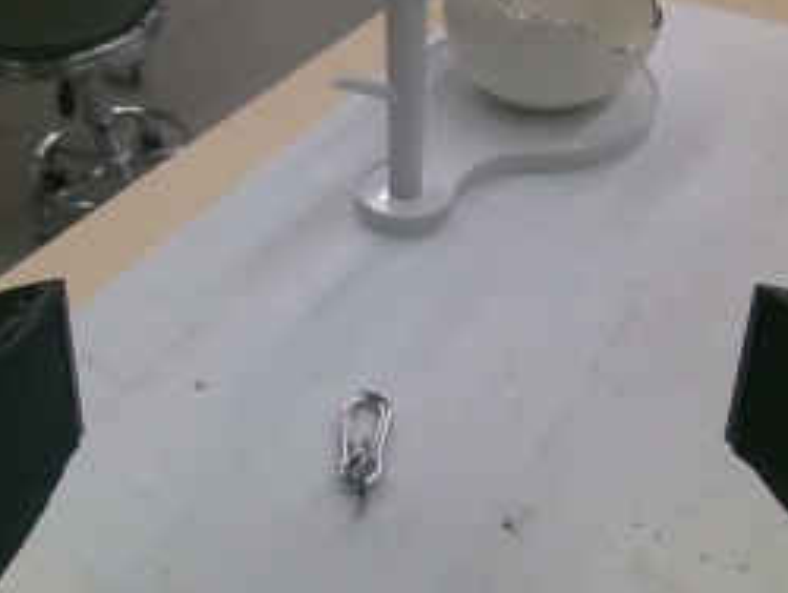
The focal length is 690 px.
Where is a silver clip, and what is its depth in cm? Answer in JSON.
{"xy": [364, 452], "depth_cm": 30.2}
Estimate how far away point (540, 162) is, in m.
0.43
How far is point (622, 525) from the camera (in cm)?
27.3
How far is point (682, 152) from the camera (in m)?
0.44
